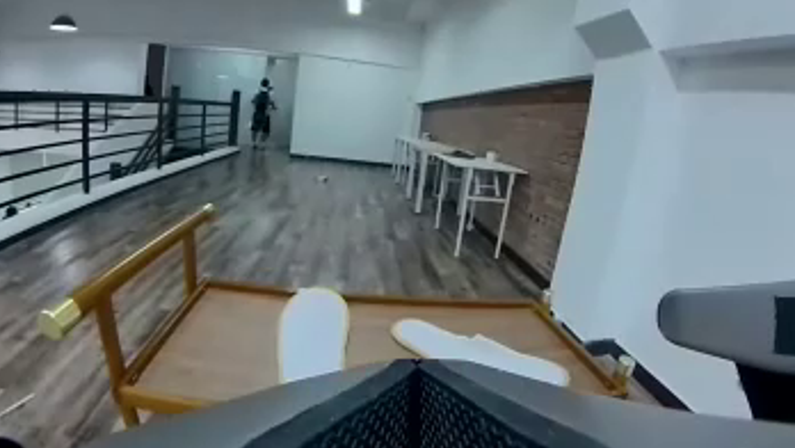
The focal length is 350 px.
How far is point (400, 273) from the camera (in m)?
2.277
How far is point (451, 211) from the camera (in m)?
4.043
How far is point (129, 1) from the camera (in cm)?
430.1
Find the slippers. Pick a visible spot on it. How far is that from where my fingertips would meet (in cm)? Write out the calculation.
Where the fingertips would meet: pixel (432, 353), depth ≈ 11.0 cm
Slippers: pixel (314, 332), depth ≈ 47.1 cm
Ahead = object depth − fingertip depth = 47.1 − 11.0 = 36.1 cm
Right of the fingertips ≈ -14.4 cm
Down from the fingertips ≈ 14.6 cm
Straight-line distance = √(ahead² + right² + down²) = √(36.1² + (-14.4)² + 14.6²) = 41.5 cm
